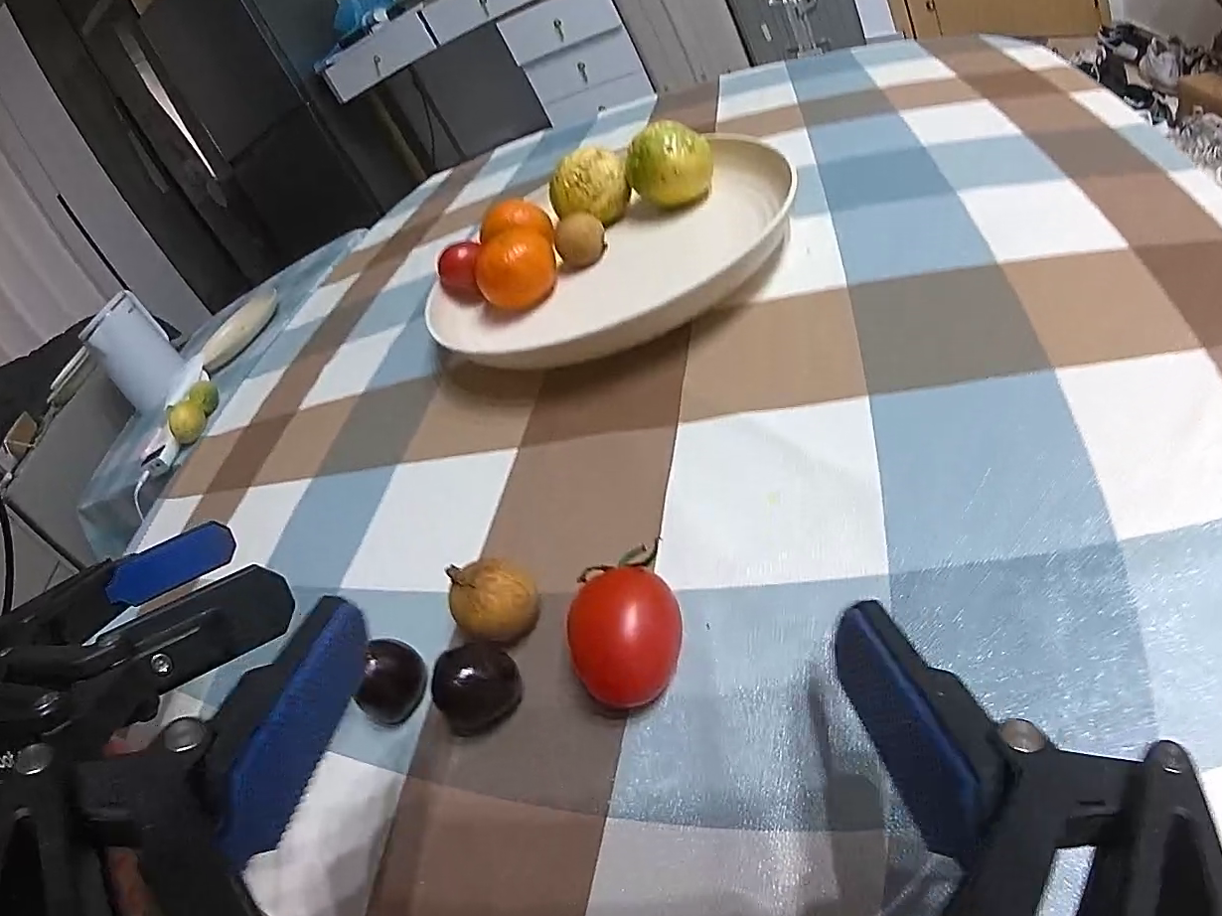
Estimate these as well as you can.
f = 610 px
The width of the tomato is 0.030 metres.
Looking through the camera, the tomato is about 0.140 metres away.
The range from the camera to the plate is 0.227 metres.
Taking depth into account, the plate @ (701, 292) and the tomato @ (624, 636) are 0.140 metres apart.
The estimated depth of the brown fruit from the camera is 0.167 metres.
